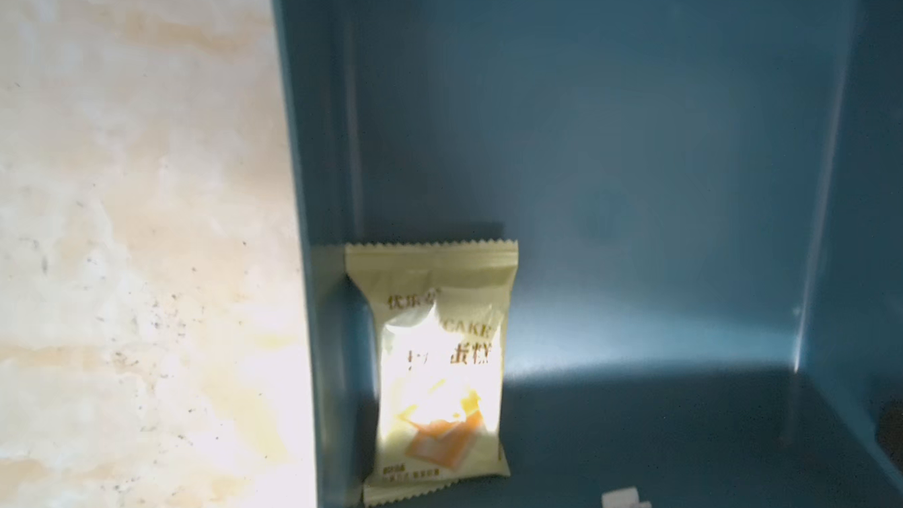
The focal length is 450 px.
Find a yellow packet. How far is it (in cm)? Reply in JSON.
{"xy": [435, 291], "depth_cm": 17.1}
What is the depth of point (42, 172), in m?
0.194
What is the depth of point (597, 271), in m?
0.188
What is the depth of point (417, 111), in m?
0.167
